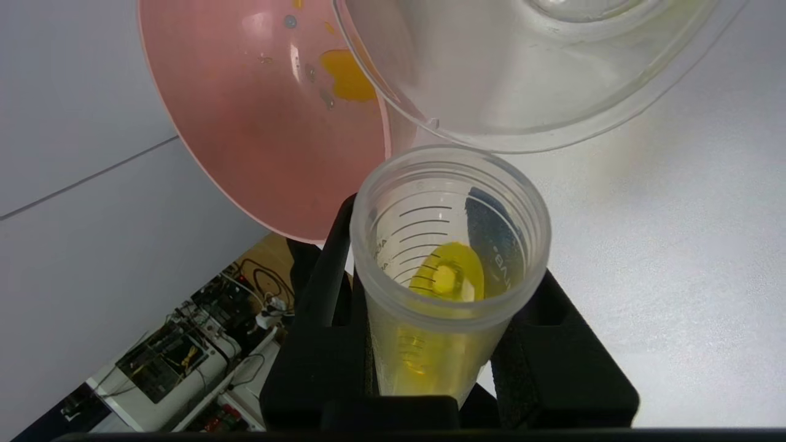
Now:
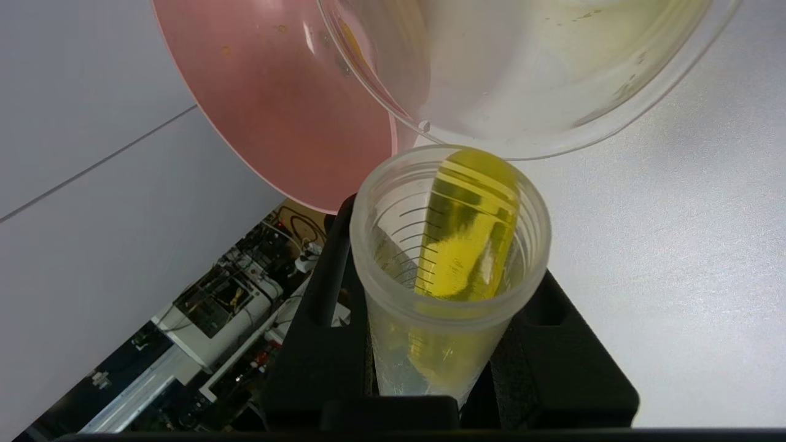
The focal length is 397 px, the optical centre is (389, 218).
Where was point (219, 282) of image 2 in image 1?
[171, 339]
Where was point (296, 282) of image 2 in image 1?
[255, 340]
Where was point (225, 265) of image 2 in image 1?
[179, 321]
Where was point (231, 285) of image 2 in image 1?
[184, 343]
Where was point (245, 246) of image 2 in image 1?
[202, 300]
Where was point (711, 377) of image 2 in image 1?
[698, 416]
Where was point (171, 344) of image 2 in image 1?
[108, 412]
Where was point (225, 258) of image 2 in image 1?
[179, 313]
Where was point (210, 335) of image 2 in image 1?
[155, 400]
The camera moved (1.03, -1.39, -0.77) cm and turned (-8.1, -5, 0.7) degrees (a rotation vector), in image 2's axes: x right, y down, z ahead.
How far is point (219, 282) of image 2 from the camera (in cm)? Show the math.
In image 1: (171, 339)
Lens distortion: small
With the camera's turn undone = (171, 339) rotated by (8.1, 5, -0.7) degrees = (221, 278)
Shift in y = 278 - 282 = -4 px, too small to triangulate
Depth: about 255.8 cm
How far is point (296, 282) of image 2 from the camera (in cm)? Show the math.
In image 1: (255, 340)
Lens distortion: small
With the camera's turn undone = (255, 340) rotated by (8.1, 5, -0.7) degrees = (297, 280)
Shift in y = 280 - 282 = -2 px, too small to triangulate
Depth: about 262.8 cm
